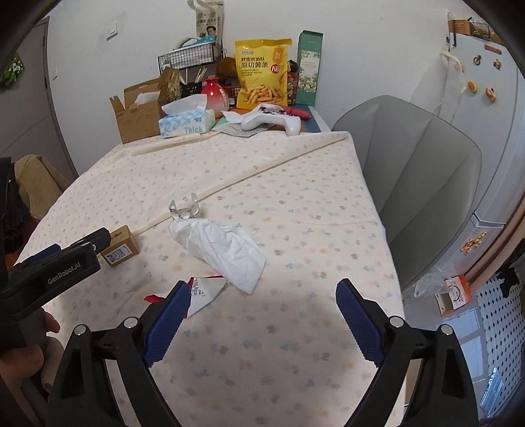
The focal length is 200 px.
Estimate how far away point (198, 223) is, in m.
0.187
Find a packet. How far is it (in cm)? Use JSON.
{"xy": [261, 61], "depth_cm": 53.2}
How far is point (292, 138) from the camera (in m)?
0.373
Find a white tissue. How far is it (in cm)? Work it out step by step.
Location: (230, 251)
Opposite edges: (186, 219), (261, 274)
Size in pixels = sqrt((261 - 186)^2 + (274 - 219)^2) = 93 px
Actual size: about 9.3 cm
Depth = focal length * actual size / size in pixels = 200 * 9.3 / 93 = 20.0 cm
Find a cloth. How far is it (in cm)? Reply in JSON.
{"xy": [276, 355], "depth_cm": 14.8}
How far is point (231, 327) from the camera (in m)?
0.166
